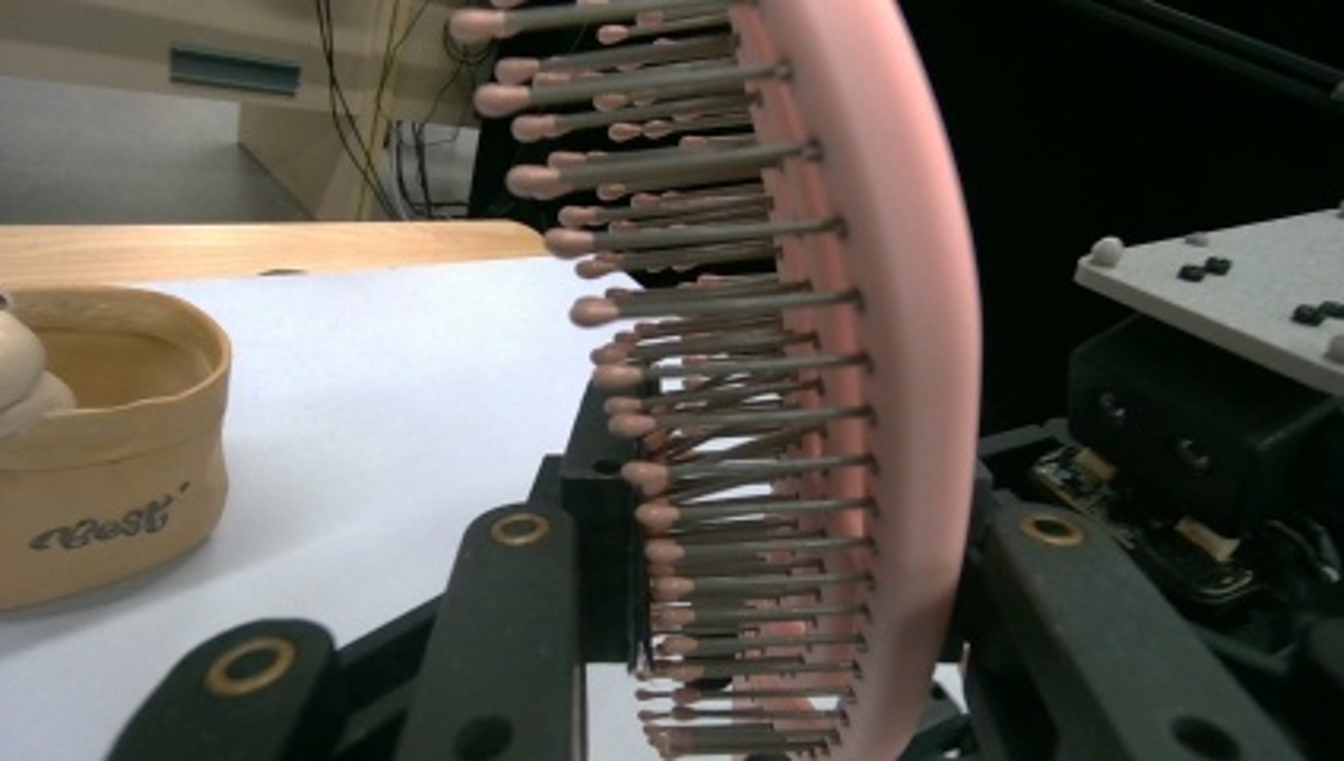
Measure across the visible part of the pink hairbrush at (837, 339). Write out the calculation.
True size: about 4.3 cm
Endpoints: (609, 403), (976, 301)
Size in the image = sqrt((976 - 609)^2 + (403 - 301)^2) = 381 px
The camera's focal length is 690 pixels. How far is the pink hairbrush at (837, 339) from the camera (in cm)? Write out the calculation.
Depth = focal length * true size / size in the image = 690 * 4.3 / 381 = 7.8 cm
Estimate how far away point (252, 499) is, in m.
0.276
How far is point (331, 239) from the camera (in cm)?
49.4
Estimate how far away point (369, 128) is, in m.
1.499
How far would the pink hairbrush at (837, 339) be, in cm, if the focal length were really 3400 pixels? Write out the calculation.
Depth = focal length * true size / size in the image = 3400 * 4.3 / 381 = 38.4 cm
